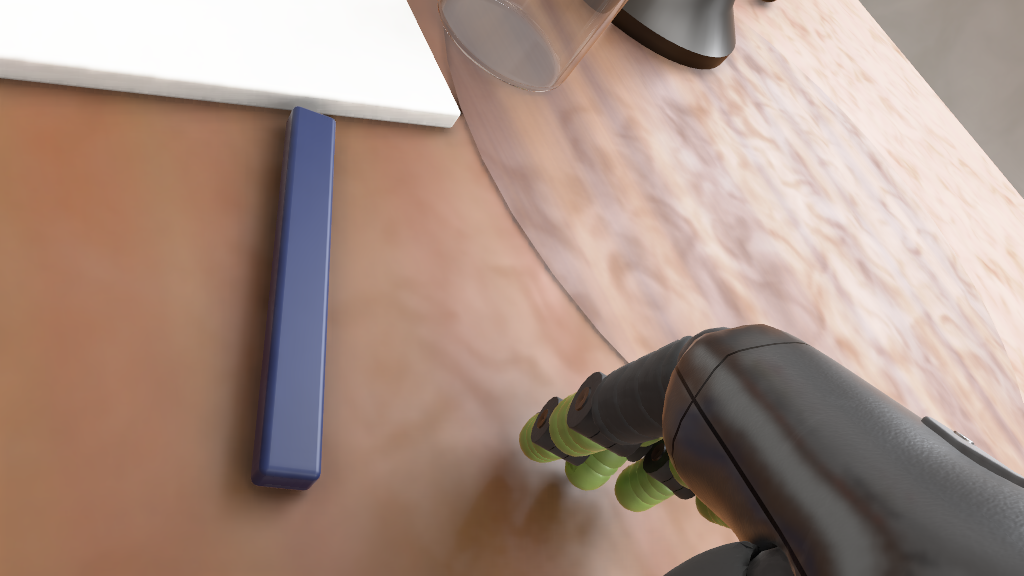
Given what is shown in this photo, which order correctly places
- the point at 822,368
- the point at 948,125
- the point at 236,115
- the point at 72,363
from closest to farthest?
the point at 822,368, the point at 72,363, the point at 236,115, the point at 948,125

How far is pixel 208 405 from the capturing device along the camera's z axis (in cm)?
18.3

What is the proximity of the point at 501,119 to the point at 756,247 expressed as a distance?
157 mm

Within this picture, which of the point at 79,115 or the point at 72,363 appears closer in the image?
the point at 72,363

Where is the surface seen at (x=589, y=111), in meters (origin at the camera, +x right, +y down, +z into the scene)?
(0.039, -0.089, 0.372)

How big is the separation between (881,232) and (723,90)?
145mm

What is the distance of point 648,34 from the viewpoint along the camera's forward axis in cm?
45.2

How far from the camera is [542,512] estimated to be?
0.719 feet

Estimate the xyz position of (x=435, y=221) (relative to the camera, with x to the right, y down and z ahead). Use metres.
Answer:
(-0.028, -0.024, 0.266)

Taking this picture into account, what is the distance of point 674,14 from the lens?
1.492 feet

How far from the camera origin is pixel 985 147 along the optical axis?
12.453ft

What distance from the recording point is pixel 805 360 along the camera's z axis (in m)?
0.119

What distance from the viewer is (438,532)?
197mm

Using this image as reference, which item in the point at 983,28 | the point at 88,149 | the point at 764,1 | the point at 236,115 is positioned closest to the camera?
the point at 88,149

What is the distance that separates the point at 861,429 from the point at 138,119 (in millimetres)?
211

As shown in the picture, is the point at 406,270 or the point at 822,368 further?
the point at 406,270

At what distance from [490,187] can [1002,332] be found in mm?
429

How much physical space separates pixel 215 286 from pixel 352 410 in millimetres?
51

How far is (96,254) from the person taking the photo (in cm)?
18.9

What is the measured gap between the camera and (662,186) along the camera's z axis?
1.213 feet

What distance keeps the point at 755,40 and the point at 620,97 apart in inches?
9.84

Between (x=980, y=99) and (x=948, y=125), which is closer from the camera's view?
(x=948, y=125)

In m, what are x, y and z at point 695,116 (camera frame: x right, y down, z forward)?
(0.110, -0.103, 0.440)
